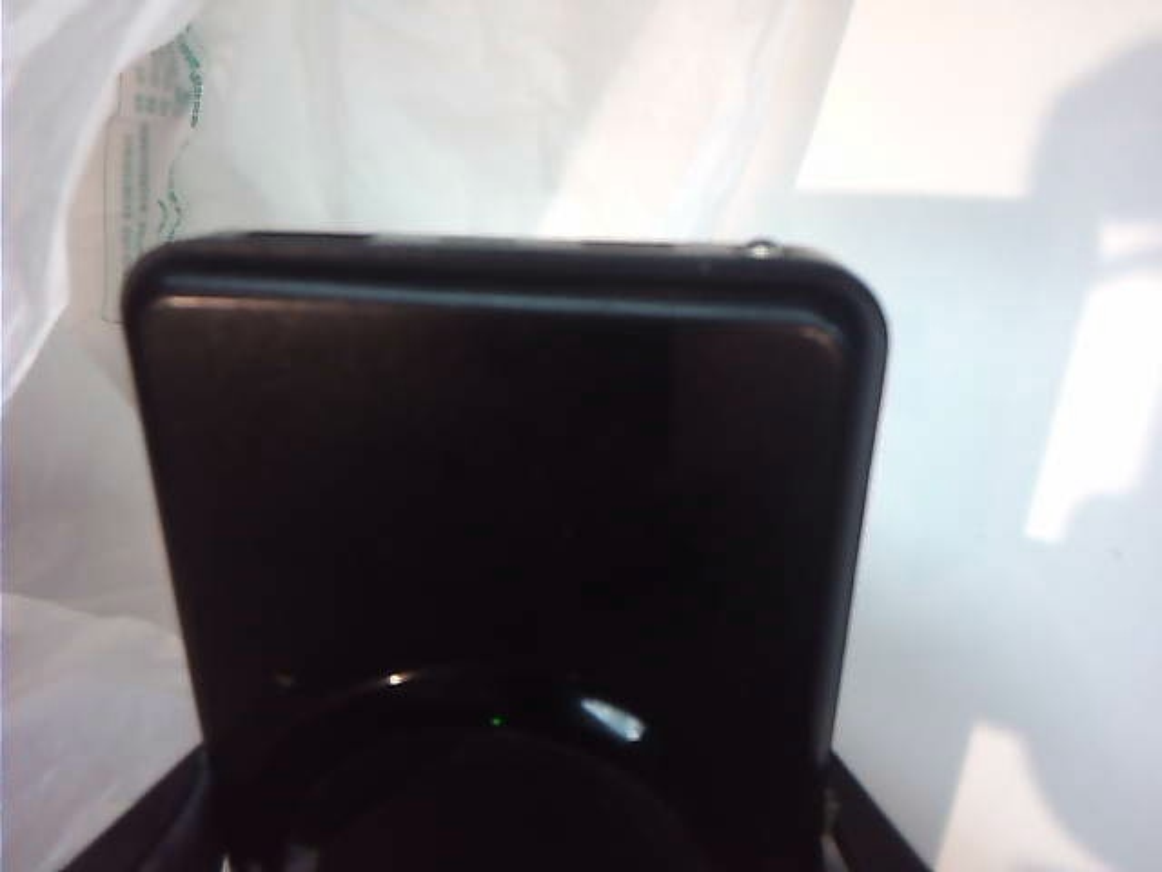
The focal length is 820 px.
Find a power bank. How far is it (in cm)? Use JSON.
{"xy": [500, 547], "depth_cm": 7.8}
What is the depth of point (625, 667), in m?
0.080
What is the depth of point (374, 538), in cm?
7.9
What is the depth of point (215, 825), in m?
0.091
